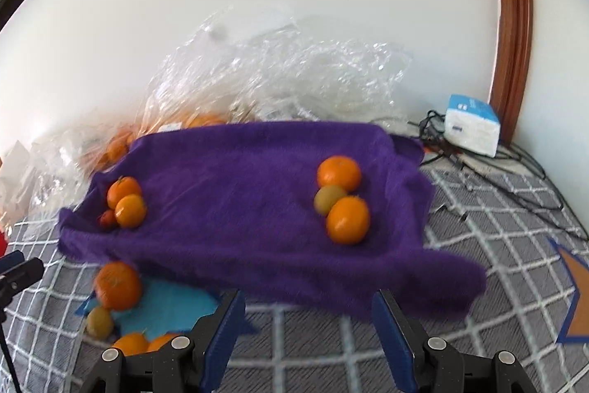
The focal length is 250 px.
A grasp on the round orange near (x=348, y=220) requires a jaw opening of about 3.2 cm.
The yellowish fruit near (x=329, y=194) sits 20.4 cm from the camera.
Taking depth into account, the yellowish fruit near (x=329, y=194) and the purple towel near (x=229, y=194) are 10.3 cm apart.
